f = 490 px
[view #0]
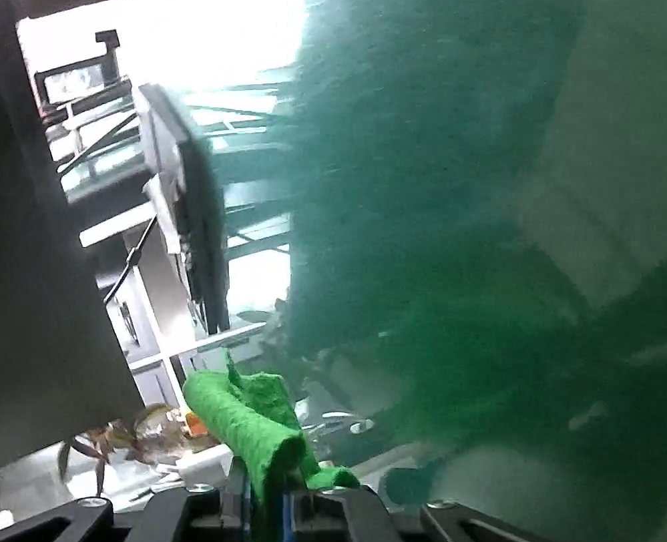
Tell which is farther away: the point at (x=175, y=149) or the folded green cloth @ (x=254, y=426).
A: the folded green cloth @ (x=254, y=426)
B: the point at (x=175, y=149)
B
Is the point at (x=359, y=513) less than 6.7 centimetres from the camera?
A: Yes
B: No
B
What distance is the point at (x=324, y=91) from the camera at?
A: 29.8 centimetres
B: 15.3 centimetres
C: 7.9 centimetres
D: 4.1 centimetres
B
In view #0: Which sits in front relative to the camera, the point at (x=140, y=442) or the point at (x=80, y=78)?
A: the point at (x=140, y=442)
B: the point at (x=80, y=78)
A
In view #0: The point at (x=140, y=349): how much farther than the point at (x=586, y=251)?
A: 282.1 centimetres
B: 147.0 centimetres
B
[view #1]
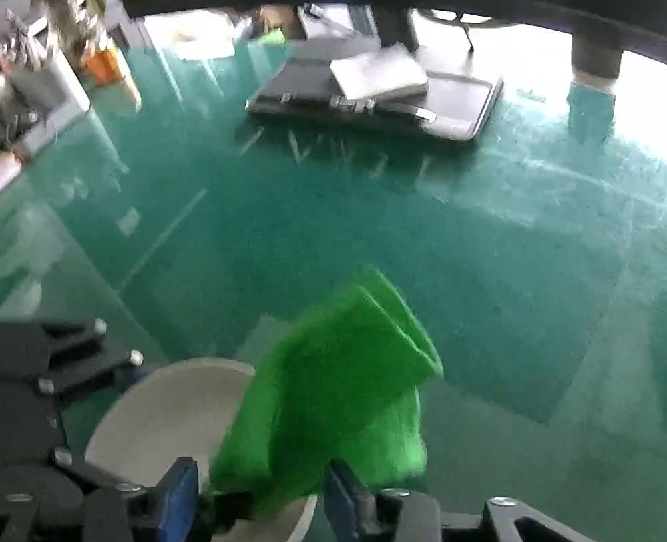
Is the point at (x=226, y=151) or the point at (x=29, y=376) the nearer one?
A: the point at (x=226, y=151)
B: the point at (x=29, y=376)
B
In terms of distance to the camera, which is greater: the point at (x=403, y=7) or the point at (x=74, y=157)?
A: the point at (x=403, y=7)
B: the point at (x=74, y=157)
B
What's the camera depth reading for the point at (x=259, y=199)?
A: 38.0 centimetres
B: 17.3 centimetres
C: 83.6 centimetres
A
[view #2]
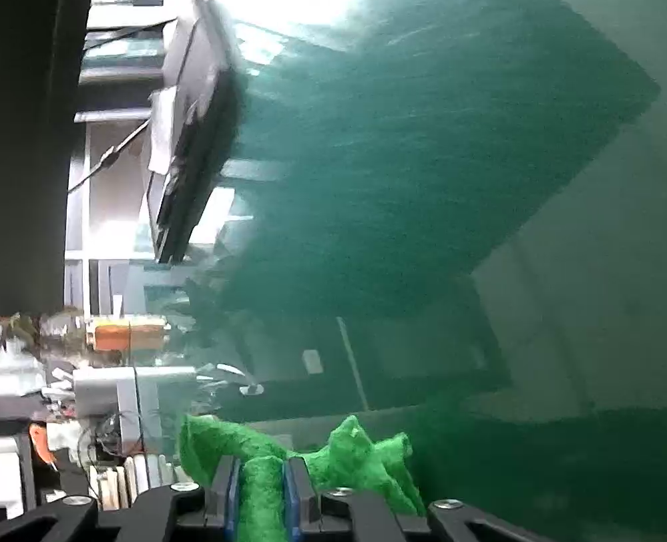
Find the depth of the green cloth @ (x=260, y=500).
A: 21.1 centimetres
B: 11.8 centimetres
B
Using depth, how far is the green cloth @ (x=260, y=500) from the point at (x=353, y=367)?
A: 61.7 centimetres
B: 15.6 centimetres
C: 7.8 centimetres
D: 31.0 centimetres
C
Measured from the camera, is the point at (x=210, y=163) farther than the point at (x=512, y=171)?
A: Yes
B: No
A
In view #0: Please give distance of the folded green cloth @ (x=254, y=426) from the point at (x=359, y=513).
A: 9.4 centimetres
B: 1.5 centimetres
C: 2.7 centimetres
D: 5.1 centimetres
D
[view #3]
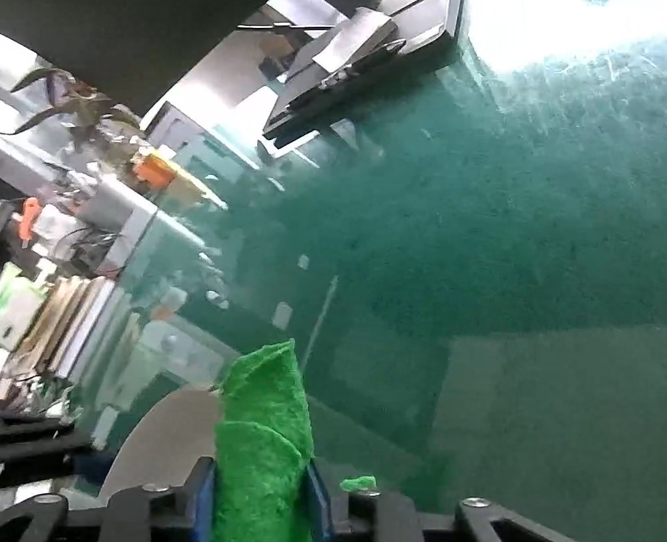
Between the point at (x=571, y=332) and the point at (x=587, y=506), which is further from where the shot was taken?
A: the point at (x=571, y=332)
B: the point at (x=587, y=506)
A
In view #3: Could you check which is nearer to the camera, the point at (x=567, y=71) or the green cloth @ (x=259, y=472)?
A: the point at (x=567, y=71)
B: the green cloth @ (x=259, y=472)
B
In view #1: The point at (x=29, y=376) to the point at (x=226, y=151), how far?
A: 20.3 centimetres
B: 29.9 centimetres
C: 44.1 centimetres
B
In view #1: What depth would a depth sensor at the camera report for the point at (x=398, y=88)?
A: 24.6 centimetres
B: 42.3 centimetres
B
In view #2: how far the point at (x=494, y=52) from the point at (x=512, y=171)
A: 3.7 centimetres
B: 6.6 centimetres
A
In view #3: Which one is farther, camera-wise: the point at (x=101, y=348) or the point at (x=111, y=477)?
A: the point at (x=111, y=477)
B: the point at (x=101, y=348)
B
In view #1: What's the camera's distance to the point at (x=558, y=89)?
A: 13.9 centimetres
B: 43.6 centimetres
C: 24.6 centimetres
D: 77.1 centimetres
B
